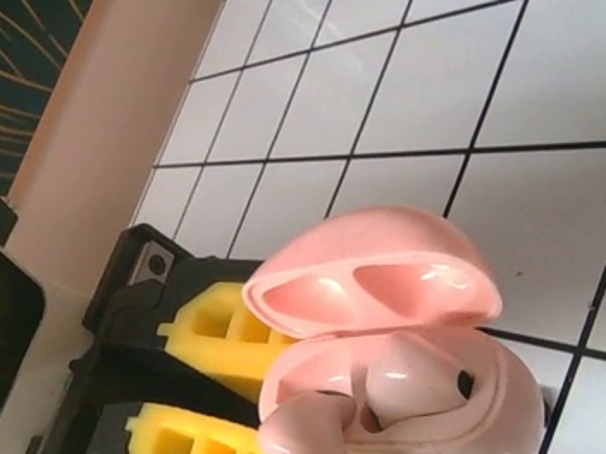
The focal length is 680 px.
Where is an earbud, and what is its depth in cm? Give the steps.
Location: (303, 430)
Edge pixels: (258, 439), (345, 446)
Size in pixels = √((345 - 258)² + (446 - 439)²) = 87 px
True size ≈ 1.5 cm
Distance from the camera = focal length × true size / size in pixels = 680 × 1.5 / 87 = 11.7 cm
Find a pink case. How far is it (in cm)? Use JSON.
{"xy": [372, 279], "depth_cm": 11.5}
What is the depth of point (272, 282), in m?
0.12
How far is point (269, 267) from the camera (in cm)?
12.1
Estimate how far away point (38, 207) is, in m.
0.74
